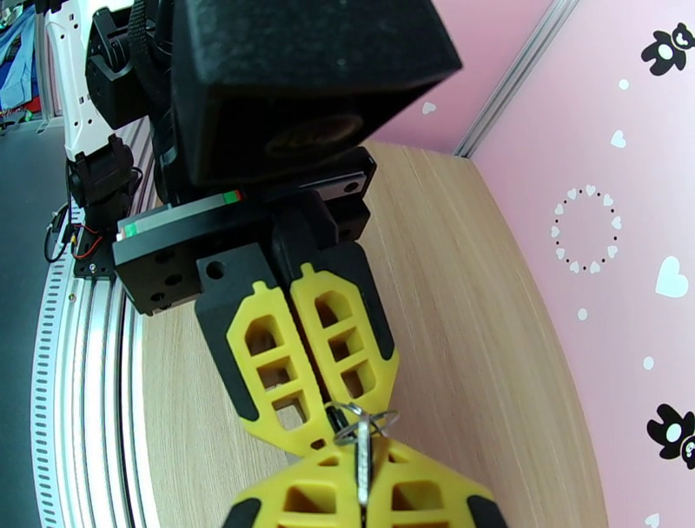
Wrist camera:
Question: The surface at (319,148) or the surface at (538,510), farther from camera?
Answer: the surface at (538,510)

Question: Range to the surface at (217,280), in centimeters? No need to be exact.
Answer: 10 centimeters

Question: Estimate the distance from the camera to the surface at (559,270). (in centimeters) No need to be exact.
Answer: 65 centimeters

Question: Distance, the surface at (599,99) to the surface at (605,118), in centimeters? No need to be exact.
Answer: 4 centimeters

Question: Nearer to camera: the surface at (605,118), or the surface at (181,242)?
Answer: the surface at (181,242)

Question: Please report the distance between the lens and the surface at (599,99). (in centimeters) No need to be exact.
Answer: 53 centimeters

